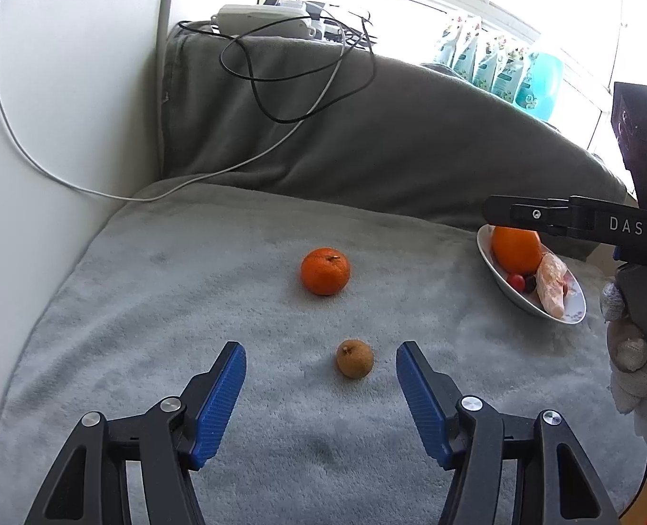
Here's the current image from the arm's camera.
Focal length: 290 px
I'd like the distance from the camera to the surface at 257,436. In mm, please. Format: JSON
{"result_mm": 145}
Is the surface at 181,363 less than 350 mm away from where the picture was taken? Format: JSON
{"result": true}
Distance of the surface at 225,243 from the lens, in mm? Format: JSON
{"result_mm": 267}
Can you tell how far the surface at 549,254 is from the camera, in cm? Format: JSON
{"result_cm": 28.3}
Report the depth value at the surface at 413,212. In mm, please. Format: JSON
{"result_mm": 402}
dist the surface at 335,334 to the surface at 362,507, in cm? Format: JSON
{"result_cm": 12.8}
